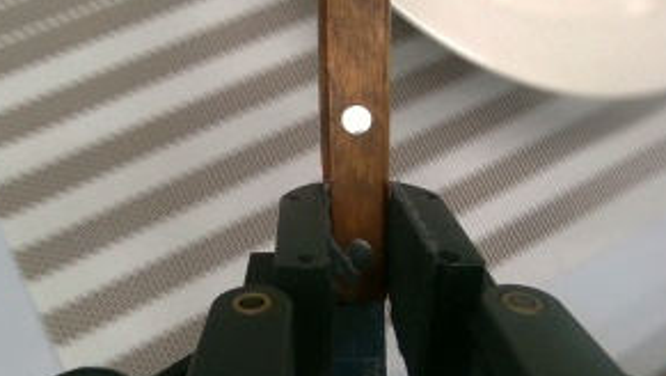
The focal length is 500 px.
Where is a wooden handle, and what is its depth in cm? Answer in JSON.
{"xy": [362, 42], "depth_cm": 9.7}
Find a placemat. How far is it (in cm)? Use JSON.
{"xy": [120, 56], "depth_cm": 17.3}
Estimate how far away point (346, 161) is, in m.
0.100
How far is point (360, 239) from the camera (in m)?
0.102
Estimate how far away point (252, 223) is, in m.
0.171
